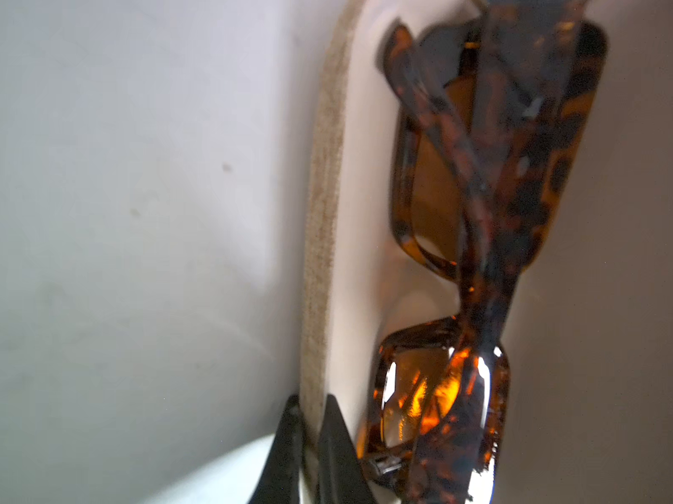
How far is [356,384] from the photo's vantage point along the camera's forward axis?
9.5 cm

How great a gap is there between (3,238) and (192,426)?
5.6 centimetres

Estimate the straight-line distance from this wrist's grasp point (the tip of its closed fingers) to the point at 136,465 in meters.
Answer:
0.051

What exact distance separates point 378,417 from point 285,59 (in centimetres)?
10.4

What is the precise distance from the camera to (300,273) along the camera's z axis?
0.262 ft

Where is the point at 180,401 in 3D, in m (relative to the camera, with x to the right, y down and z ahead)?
(-0.039, 0.035, 0.067)

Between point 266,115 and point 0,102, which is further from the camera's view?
point 266,115

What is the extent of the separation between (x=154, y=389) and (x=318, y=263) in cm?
4.7

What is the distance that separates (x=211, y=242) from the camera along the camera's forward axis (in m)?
0.061

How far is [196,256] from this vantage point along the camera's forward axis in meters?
0.059

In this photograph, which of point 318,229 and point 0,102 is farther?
point 318,229

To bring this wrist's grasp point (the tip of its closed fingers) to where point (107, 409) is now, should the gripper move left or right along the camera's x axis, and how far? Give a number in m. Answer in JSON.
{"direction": "left", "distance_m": 0.041}

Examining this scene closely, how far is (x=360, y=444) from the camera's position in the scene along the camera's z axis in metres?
0.101

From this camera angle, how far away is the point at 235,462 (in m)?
0.084

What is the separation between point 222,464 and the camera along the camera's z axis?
0.267ft

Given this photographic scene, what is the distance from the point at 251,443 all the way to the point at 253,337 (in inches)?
1.41

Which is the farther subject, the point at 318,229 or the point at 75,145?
the point at 318,229

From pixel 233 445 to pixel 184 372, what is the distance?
0.104 feet

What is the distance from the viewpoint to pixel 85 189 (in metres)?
0.044

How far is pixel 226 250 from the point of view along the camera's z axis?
2.50 inches

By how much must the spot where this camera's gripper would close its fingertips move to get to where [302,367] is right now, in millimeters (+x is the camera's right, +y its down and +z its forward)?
(-3, -18, -13)

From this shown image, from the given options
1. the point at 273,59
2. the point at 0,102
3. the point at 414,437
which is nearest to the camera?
the point at 0,102

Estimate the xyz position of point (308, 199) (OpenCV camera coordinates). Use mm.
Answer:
(-7, -12, 71)

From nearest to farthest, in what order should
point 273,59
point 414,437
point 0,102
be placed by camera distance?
point 0,102 < point 273,59 < point 414,437

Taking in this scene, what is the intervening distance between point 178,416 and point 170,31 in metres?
0.077

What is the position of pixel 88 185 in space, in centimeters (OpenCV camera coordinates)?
(-4.2, -1.1, 4.4)
